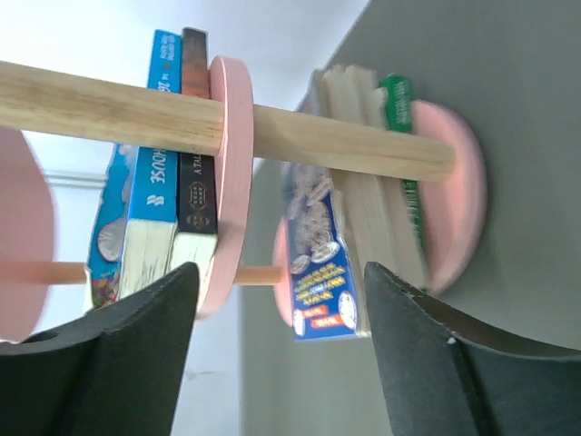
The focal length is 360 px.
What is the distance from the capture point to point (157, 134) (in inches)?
7.16

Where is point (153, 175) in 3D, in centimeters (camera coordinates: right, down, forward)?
(-7.0, -2.3, 18.3)

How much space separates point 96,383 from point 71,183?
0.94m

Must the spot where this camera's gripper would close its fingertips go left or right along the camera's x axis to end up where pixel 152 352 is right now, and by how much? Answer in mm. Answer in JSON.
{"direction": "left", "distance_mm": 34}

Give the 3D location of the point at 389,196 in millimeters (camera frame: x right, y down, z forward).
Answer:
(72, -18, 258)

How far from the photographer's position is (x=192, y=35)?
0.27 metres

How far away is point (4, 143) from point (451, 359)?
1.214 feet

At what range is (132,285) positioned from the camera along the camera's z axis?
0.622ft

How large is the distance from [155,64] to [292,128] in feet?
0.38

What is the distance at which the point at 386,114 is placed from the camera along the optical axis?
0.927 feet

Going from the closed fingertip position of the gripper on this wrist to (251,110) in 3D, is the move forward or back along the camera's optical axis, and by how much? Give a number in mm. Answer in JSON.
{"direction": "forward", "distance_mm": 44}

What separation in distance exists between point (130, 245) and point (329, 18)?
0.42m

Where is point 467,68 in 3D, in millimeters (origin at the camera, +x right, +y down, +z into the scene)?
(140, -121, 278)

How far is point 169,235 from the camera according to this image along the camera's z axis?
0.569ft

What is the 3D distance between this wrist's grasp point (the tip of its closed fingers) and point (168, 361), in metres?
0.06

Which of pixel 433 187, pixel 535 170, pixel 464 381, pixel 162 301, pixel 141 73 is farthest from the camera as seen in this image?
pixel 141 73

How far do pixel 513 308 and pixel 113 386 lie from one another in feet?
0.79

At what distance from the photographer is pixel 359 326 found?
22.6 cm

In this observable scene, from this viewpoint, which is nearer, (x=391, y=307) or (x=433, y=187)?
(x=391, y=307)

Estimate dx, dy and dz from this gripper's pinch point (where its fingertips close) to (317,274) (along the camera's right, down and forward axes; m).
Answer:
(0.025, 0.023, 0.135)

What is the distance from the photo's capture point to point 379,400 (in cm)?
35.3

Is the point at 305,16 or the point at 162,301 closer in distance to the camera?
the point at 162,301

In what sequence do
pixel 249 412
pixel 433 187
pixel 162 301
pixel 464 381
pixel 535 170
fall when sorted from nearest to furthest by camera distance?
pixel 464 381 → pixel 162 301 → pixel 535 170 → pixel 433 187 → pixel 249 412

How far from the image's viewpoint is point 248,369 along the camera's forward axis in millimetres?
795

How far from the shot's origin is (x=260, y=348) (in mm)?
720

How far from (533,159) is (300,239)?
183mm
